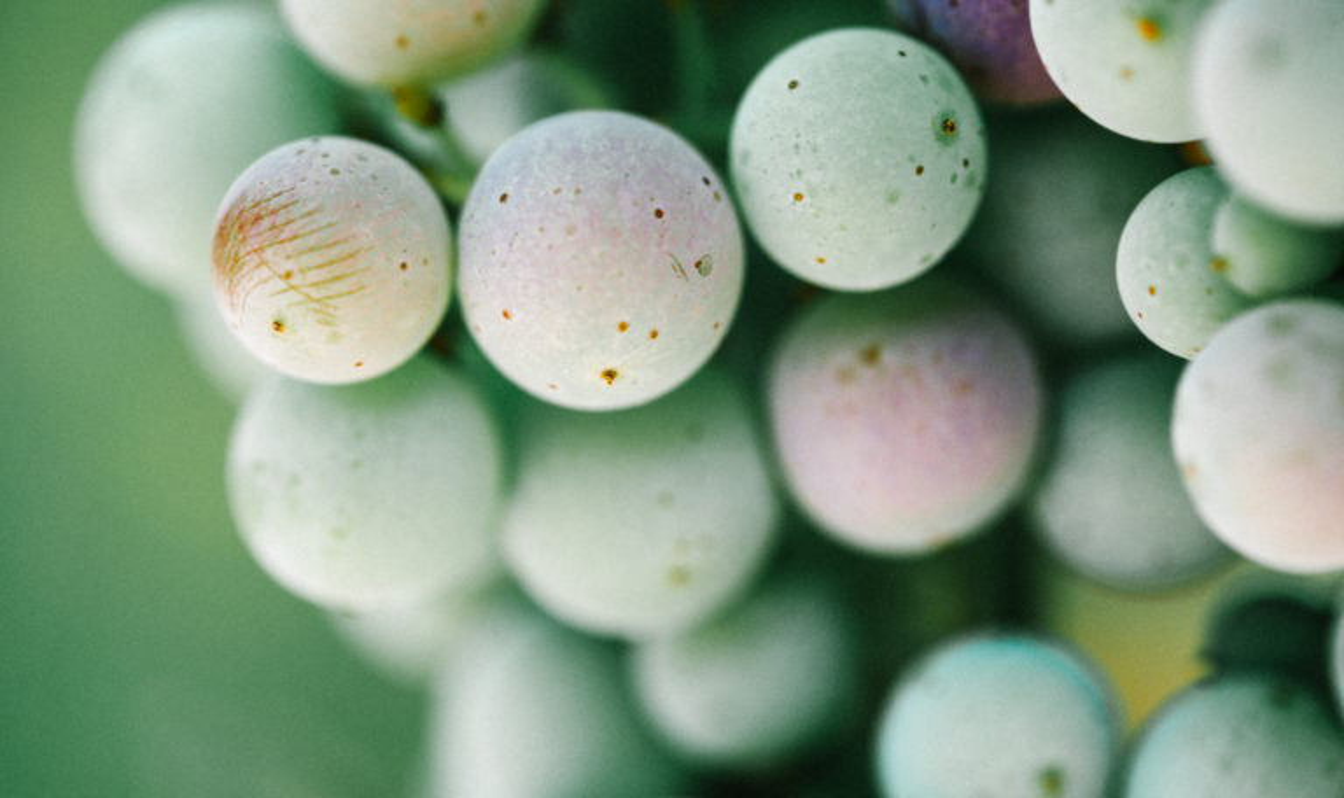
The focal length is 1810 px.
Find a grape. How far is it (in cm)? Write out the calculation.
Pixel: (599, 261)
Endpoints: (592, 111), (606, 408)
Size in pixels = √((606 − 592)² + (408 − 111)²) = 297 px
Real size ≈ 1.4 cm
Depth = focal length × real size ÷ size in pixels = 1810 × 1.4 ÷ 297 = 8.5 cm
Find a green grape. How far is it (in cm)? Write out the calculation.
Pixel: (368, 485)
Endpoints: (228, 485), (497, 489)
Size in pixels = √((497 − 228)² + (489 − 485)²) = 269 px
Real size ≈ 1.4 cm
Depth = focal length × real size ÷ size in pixels = 1810 × 1.4 ÷ 269 = 9.4 cm
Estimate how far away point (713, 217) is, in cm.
8.9
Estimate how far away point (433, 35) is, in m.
0.095
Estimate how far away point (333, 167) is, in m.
0.090
